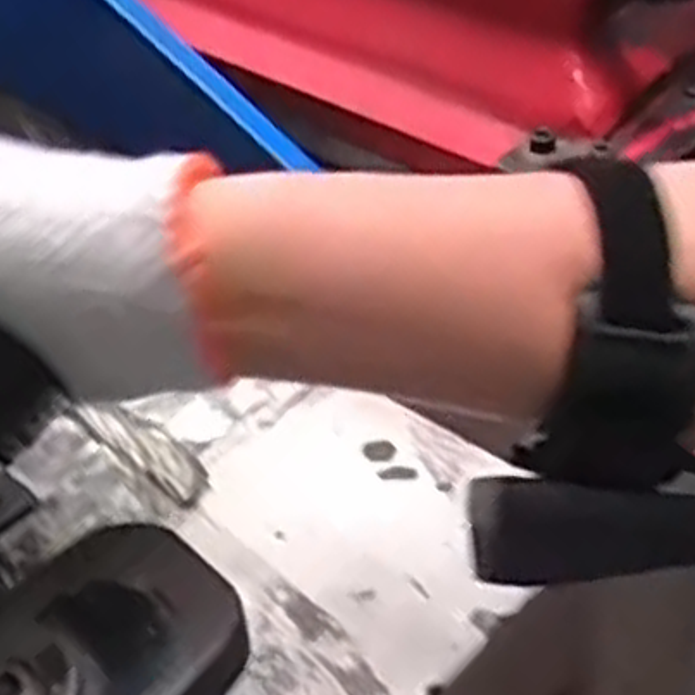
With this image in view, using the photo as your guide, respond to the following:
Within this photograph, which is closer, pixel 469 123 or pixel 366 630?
pixel 366 630

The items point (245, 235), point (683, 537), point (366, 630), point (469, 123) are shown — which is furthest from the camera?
point (469, 123)

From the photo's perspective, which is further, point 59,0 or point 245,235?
point 59,0

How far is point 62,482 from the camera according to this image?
47.1cm

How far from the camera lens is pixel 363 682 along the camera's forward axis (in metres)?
0.389

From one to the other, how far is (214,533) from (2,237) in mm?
192

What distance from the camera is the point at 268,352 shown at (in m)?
0.307

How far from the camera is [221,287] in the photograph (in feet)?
0.962

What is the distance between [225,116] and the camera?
0.569 metres

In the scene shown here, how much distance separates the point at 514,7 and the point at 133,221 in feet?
1.049

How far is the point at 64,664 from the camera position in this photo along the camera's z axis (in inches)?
12.53

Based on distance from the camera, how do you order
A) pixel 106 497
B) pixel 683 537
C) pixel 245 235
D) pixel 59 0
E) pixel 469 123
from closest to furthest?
pixel 245 235
pixel 683 537
pixel 106 497
pixel 469 123
pixel 59 0

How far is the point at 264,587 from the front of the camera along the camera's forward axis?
0.422 m

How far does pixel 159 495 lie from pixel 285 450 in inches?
2.01

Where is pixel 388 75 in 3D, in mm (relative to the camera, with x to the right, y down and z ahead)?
(21, -137, 591)

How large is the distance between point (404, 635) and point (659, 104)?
0.988ft

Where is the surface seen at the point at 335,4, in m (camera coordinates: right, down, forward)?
(-0.007, -0.186, 0.634)

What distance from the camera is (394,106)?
57.4cm

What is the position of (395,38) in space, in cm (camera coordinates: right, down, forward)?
(2.5, -15.8, 60.3)

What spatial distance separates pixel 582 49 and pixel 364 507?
0.236 metres

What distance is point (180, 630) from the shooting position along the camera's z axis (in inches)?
13.08

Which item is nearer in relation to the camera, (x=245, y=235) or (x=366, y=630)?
(x=245, y=235)

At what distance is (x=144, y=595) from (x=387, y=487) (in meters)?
0.137
